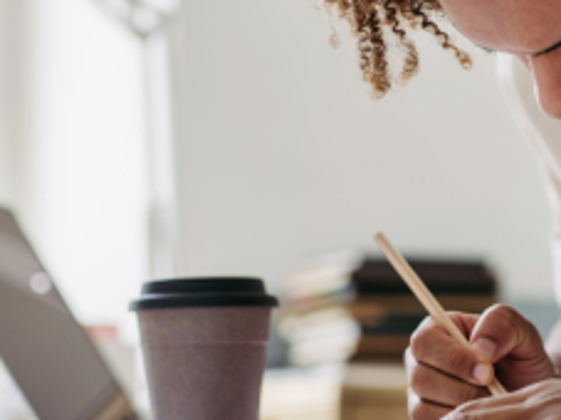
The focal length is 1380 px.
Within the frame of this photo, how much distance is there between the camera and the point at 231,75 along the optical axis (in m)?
2.82

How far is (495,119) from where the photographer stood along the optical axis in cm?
300

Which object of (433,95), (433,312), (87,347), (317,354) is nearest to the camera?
(433,312)

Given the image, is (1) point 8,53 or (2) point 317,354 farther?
(1) point 8,53

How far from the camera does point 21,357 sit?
123 cm

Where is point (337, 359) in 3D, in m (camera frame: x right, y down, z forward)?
(0.10, 0.26, 2.43)

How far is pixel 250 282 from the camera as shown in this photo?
1.02 meters

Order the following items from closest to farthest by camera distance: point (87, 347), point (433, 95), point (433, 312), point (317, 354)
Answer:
point (433, 312)
point (87, 347)
point (317, 354)
point (433, 95)

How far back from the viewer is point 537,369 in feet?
3.86

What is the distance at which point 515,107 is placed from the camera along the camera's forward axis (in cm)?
144

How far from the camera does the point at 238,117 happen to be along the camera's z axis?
2819mm

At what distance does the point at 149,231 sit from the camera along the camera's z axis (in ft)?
6.62

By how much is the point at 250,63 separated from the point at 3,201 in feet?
2.53

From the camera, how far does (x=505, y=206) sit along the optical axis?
9.81 ft

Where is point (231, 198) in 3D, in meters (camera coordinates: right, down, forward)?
(-0.10, -0.02, 2.80)

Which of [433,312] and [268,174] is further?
[268,174]

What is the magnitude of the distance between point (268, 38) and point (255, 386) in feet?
6.14

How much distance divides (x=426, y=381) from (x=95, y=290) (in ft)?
6.42

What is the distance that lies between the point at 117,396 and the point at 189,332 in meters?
0.38

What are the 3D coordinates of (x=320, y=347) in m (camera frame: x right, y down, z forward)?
(0.07, 0.25, 2.51)

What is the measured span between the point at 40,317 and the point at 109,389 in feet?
0.41

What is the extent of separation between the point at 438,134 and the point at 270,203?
1.34ft

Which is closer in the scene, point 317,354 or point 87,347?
point 87,347
